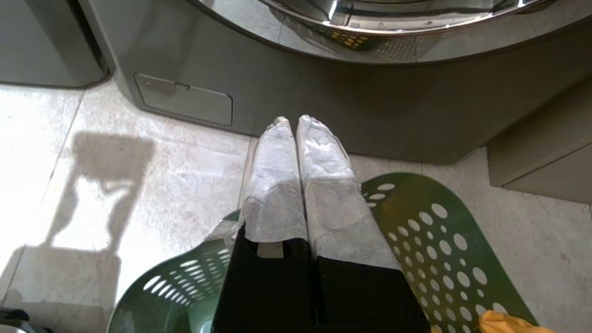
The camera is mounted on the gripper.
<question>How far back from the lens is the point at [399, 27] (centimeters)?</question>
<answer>About 43.5 cm.</answer>
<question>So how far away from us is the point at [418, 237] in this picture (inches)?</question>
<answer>21.7 in, roughly.</answer>
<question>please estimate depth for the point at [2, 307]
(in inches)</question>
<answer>23.9 in or so.</answer>
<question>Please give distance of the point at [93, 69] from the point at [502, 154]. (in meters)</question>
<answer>Estimated: 0.767 m.</answer>
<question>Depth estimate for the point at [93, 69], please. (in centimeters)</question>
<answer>70.6 cm.</answer>
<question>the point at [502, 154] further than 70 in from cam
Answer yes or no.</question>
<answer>No.</answer>
